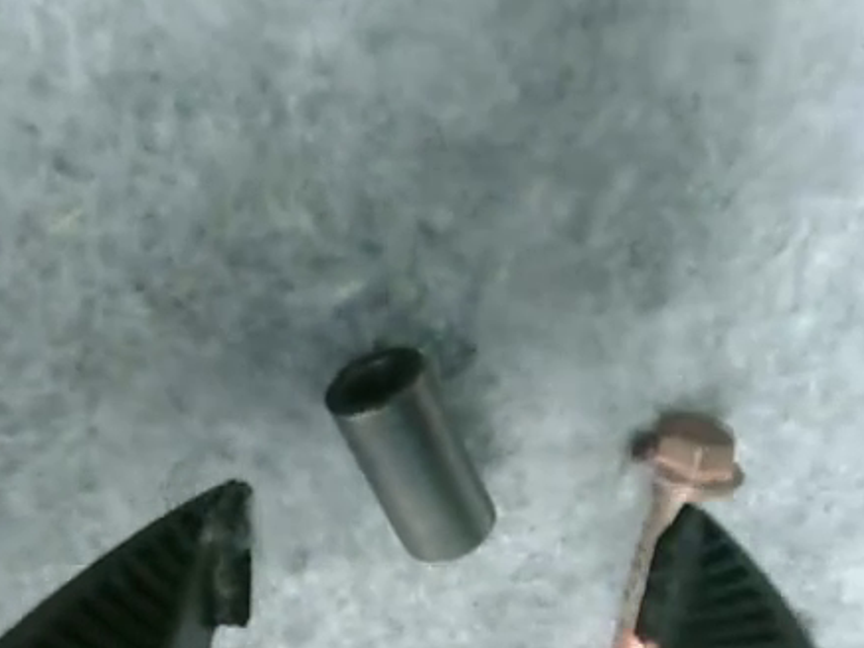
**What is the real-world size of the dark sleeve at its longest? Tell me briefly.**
I make the dark sleeve about 4 cm.

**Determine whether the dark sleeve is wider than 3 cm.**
nope

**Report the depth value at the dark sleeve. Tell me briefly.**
Approximately 15 cm.

